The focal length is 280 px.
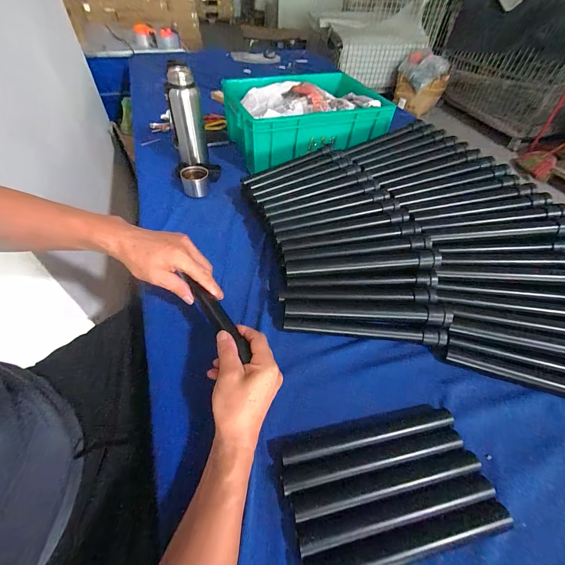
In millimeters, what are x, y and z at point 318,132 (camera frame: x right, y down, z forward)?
(89, -373, 706)

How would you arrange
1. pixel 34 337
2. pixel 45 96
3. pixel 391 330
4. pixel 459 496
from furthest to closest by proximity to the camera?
1. pixel 45 96
2. pixel 34 337
3. pixel 391 330
4. pixel 459 496

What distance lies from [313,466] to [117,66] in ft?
6.32

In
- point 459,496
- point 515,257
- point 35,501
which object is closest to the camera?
point 35,501

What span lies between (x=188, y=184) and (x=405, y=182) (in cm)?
47.4

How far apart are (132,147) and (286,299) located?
134.6 cm

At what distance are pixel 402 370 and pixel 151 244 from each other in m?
0.39

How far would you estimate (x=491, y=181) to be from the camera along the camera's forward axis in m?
0.56

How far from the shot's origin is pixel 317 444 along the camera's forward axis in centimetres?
33.9

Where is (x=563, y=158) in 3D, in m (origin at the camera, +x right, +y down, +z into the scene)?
(2.004, -0.885, 2.022)

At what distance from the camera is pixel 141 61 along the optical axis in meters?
1.37

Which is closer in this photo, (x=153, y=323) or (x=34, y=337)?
(x=153, y=323)

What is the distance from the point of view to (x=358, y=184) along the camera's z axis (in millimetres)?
594

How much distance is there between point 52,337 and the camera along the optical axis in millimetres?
699

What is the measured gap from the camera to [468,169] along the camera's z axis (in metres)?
0.60

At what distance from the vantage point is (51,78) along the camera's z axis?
122.9 cm

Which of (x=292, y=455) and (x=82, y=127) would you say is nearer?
(x=292, y=455)

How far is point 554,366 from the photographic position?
1.297 feet

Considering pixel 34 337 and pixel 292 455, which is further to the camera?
pixel 34 337

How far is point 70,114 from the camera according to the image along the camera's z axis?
1320mm

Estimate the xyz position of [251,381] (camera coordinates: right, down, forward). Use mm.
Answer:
(-34, 107, 307)

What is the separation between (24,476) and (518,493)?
0.52 meters

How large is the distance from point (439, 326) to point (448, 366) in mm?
60
